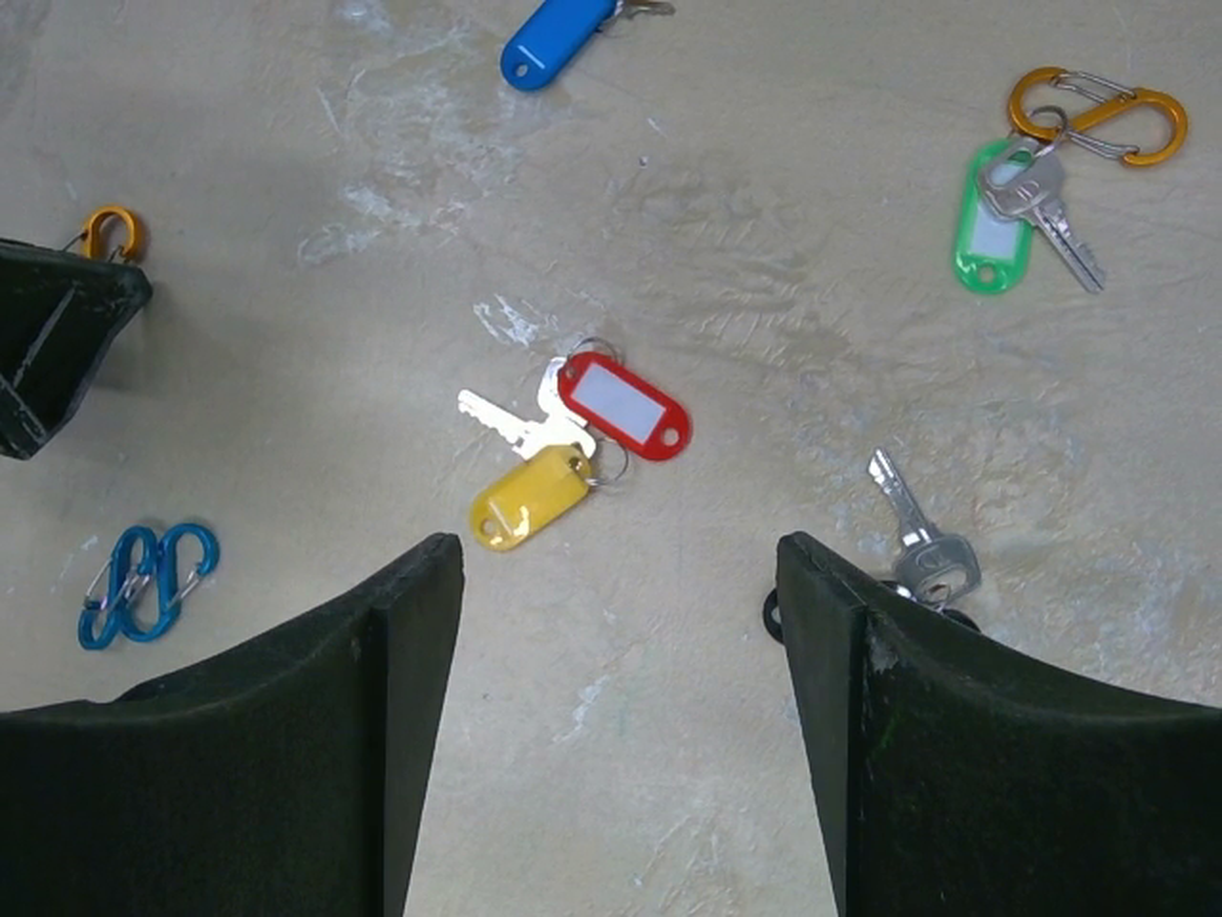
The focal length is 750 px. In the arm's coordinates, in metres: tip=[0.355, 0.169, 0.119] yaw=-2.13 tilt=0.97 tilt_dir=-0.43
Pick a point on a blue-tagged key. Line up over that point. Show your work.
Blue-tagged key: at (548, 37)
Going straight down, the gripper lands at: (680, 536)
Error right in the image ≈ -0.041 m
Error up in the image ≈ 0.173 m
Image right, in the arm's axes = (cos(yaw), sin(yaw)) = (cos(-2.13), sin(-2.13)) = (-0.531, -0.848)
Image up, in the arm's axes = (-sin(yaw), cos(yaw)) = (0.848, -0.531)
Move = error right × image right + error up × image up = -0.041 × (-0.531, -0.848) + 0.173 × (0.848, -0.531) = (0.168, -0.057) m
Target = tip + move = (0.355, 0.169) + (0.168, -0.057) = (0.523, 0.112) m
Distance to move = √(0.168² + (-0.057)²) = 0.177 m
Already lined up (within 0.02 m)? 0.177 ≥ 0.02, so no
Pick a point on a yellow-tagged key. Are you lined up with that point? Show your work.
Yellow-tagged key: at (545, 486)
Going straight down, the gripper lands at: (680, 536)
Error right in the image ≈ -0.045 m
Error up in the image ≈ 0.017 m
Image right, in the arm's axes = (cos(yaw), sin(yaw)) = (cos(-2.13), sin(-2.13)) = (-0.531, -0.848)
Image up, in the arm's axes = (-sin(yaw), cos(yaw)) = (0.848, -0.531)
Move = error right × image right + error up × image up = -0.045 × (-0.531, -0.848) + 0.017 × (0.848, -0.531) = (0.038, 0.029) m
Target = tip + move = (0.355, 0.169) + (0.038, 0.029) = (0.393, 0.198) m
Distance to move = √(0.038² + 0.029²) = 0.048 m
Lined up (within 0.02 m)? 0.048 ≥ 0.02, so no
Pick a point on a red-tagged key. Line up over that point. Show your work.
Red-tagged key: at (638, 415)
Going straight down, the gripper lands at: (680, 536)
Error right in the image ≈ -0.012 m
Error up in the image ≈ 0.041 m
Image right, in the arm's axes = (cos(yaw), sin(yaw)) = (cos(-2.13), sin(-2.13)) = (-0.531, -0.848)
Image up, in the arm's axes = (-sin(yaw), cos(yaw)) = (0.848, -0.531)
Move = error right × image right + error up × image up = -0.012 × (-0.531, -0.848) + 0.041 × (0.848, -0.531) = (0.041, -0.012) m
Target = tip + move = (0.355, 0.169) + (0.041, -0.012) = (0.396, 0.157) m
Distance to move = √(0.041² + (-0.012)²) = 0.043 m
Already lined up (within 0.02 m)? 0.043 ≥ 0.02, so no
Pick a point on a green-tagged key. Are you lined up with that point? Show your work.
Green-tagged key: at (990, 247)
Going straight down, the gripper lands at: (680, 536)
Error right in the image ≈ 0.101 m
Error up in the image ≈ 0.091 m
Image right, in the arm's axes = (cos(yaw), sin(yaw)) = (cos(-2.13), sin(-2.13)) = (-0.531, -0.848)
Image up, in the arm's axes = (-sin(yaw), cos(yaw)) = (0.848, -0.531)
Move = error right × image right + error up × image up = 0.101 × (-0.531, -0.848) + 0.091 × (0.848, -0.531) = (0.024, -0.134) m
Target = tip + move = (0.355, 0.169) + (0.024, -0.134) = (0.379, 0.035) m
Distance to move = √(0.024² + (-0.134)²) = 0.136 m
Lined up (within 0.02 m)? 0.136 ≥ 0.02, so no
